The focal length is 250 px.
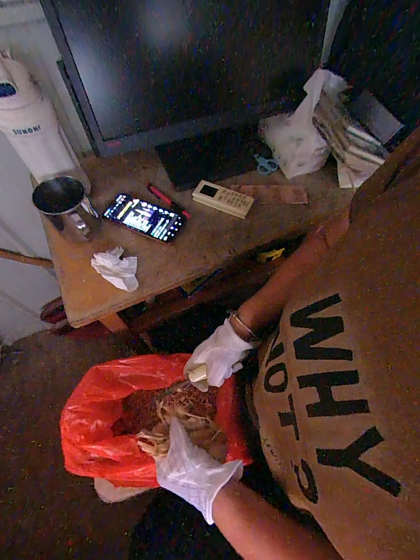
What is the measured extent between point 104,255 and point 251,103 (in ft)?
1.225

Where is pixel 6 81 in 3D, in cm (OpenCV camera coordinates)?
(-26.6, -25.7, 34.0)

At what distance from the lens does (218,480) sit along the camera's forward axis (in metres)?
0.292

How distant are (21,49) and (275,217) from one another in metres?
0.561

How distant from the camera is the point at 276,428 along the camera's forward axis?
29.2 centimetres

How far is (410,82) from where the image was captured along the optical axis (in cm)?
51.2

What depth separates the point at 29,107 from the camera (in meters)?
0.374

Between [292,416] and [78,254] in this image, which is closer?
[292,416]

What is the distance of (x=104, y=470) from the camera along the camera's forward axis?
39.0 centimetres

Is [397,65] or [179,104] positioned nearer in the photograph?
[179,104]

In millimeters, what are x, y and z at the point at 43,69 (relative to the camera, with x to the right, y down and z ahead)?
(-322, -404, 504)

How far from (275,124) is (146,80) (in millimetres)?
274

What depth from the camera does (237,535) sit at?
0.267 m

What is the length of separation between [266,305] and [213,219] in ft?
0.723

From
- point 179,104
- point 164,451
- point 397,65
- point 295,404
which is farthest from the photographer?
point 397,65

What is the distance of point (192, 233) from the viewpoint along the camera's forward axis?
0.495 m

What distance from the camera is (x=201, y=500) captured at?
0.280m

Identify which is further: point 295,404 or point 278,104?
point 278,104

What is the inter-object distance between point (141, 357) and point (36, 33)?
0.619 meters

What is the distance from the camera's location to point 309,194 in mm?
541

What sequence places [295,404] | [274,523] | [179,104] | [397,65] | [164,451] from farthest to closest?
1. [397,65]
2. [179,104]
3. [164,451]
4. [274,523]
5. [295,404]

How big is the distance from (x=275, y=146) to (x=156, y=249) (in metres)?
0.342

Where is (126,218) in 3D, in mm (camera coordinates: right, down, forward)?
(-168, -120, 507)
